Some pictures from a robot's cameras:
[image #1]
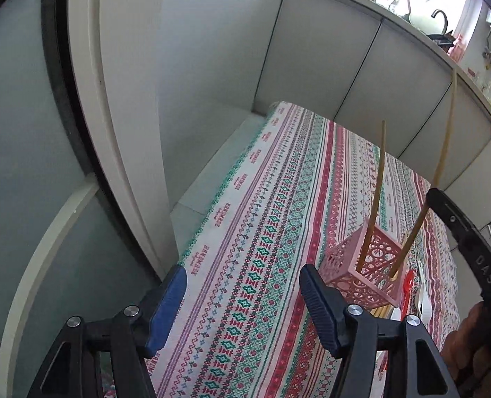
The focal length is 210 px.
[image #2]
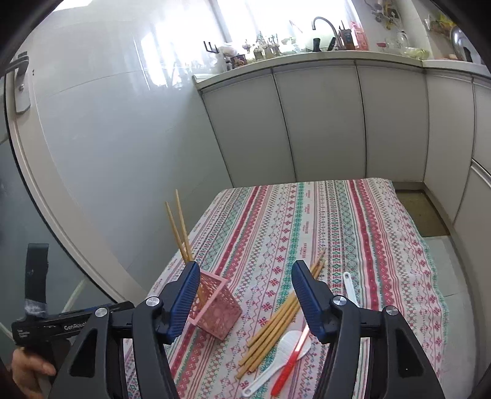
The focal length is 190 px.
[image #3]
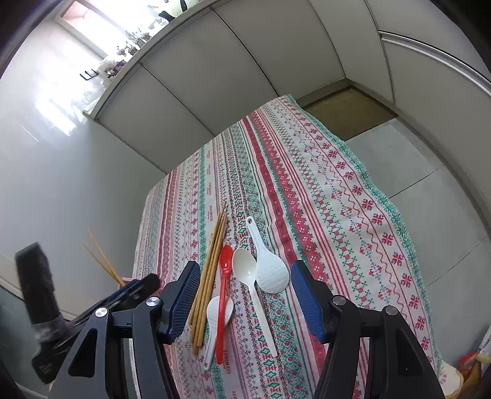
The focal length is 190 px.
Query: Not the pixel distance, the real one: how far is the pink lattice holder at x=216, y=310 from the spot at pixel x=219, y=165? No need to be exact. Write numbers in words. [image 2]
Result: thirty-six inches
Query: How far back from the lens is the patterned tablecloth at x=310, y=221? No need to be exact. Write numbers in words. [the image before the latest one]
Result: eighteen inches
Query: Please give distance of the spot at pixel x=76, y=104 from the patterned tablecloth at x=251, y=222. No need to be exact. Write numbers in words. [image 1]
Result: ten inches
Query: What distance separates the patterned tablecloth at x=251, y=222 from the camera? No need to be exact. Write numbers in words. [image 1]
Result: twelve inches
